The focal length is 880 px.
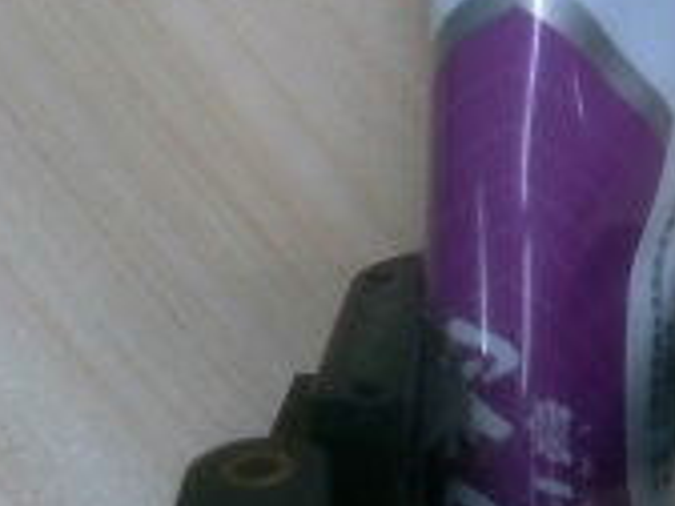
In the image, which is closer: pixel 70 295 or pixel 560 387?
pixel 560 387

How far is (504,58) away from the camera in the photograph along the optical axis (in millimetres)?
77

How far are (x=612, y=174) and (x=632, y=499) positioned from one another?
3.0cm

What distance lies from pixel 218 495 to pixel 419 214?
5.9cm

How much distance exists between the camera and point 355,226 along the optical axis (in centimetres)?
11.7

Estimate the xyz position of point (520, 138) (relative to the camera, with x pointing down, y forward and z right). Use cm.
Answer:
(-1.0, 7.7, 1.6)

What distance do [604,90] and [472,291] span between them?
2.2 centimetres

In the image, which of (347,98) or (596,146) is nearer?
(596,146)

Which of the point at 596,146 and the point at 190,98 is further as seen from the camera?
the point at 190,98

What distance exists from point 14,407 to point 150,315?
22 millimetres

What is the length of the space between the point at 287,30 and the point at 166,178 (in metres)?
0.025

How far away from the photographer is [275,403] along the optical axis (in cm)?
11.9

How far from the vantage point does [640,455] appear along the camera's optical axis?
0.257ft

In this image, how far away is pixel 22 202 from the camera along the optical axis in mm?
124

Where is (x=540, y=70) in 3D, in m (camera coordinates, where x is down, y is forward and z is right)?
(-0.016, 0.076, 0.018)

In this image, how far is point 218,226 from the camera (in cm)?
12.0

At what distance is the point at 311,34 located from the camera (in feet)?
0.386

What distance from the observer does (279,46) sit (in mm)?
118

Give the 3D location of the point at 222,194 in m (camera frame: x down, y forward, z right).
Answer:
(-0.008, 0.120, -0.015)

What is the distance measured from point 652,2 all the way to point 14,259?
8.9cm

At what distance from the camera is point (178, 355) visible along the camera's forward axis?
12.1 cm
